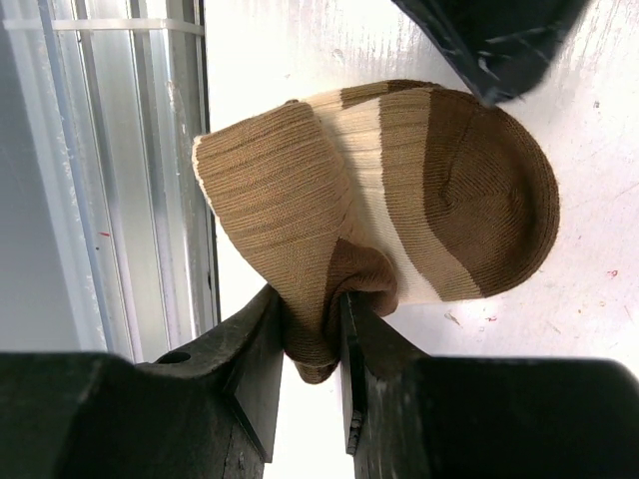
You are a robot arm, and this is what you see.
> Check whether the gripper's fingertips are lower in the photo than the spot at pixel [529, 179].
yes
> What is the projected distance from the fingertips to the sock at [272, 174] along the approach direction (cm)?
around 0.7 cm
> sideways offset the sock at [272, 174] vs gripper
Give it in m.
0.011 m left
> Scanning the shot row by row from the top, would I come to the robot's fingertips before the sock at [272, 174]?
no
